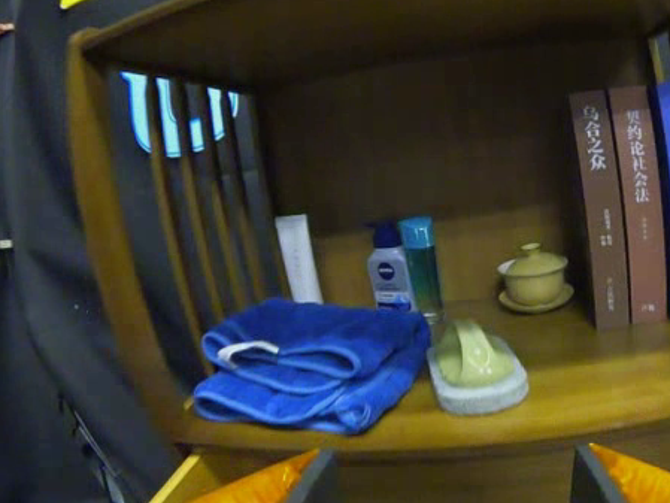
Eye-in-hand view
<question>Quick one: depth of the blue towel seen at (x=311, y=366) (inches)?</question>
<answer>The camera is 15.3 inches from the blue towel seen at (x=311, y=366).</answer>
<question>30 inches — is the countertop seen at (x=624, y=376) closer than that to the camera?</question>
<answer>Yes</answer>
<question>How far apart are the countertop seen at (x=624, y=376) and the blue towel seen at (x=311, y=366) in real space, point to point (inches)?</question>
<answer>Roughly 10.0 inches.</answer>
